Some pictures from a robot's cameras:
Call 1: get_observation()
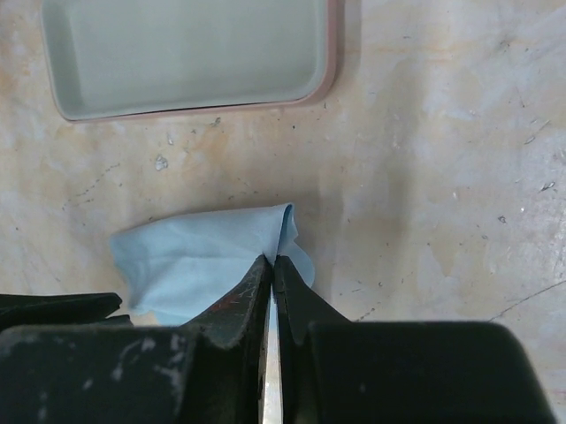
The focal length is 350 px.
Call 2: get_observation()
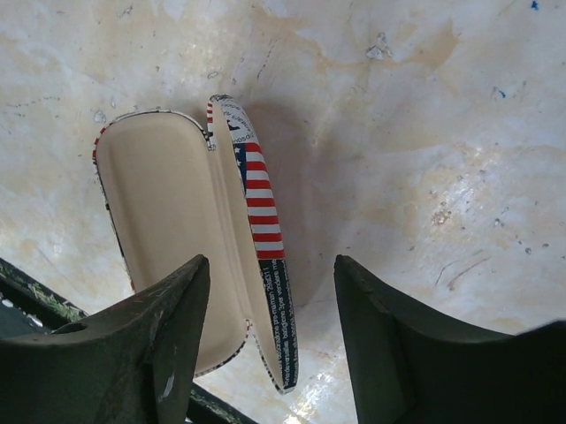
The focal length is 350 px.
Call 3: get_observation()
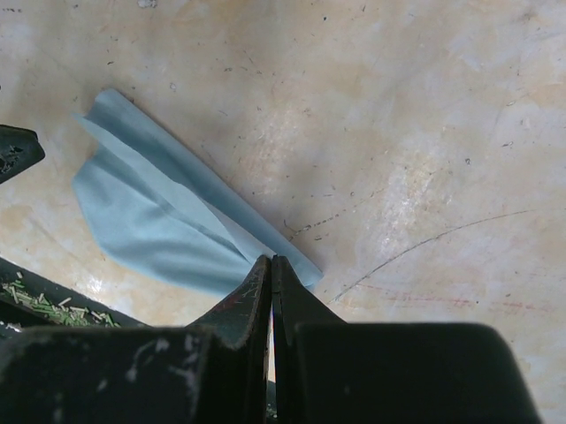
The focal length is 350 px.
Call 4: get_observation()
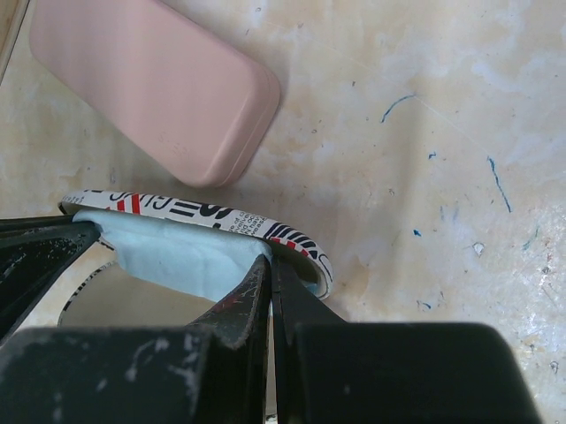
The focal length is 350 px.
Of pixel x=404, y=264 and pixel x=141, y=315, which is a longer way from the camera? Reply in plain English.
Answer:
Pixel x=141, y=315, I'd say.
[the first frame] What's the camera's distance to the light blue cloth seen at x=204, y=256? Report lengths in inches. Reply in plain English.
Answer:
Somewhere near 7.4 inches.
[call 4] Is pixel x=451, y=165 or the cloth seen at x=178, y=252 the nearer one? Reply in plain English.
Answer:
That would be pixel x=451, y=165.
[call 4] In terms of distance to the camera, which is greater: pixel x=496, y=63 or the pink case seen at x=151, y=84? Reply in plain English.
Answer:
My answer is the pink case seen at x=151, y=84.
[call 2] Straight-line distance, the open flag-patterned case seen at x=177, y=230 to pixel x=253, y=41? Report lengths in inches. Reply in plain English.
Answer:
4.3 inches
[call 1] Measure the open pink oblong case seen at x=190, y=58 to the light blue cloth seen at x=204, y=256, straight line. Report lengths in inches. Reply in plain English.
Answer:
Approximately 4.0 inches.
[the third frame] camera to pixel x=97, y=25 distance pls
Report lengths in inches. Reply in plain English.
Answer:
Maybe 6.4 inches.
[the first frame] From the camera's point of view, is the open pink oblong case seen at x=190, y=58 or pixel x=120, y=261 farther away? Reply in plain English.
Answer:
That's pixel x=120, y=261.
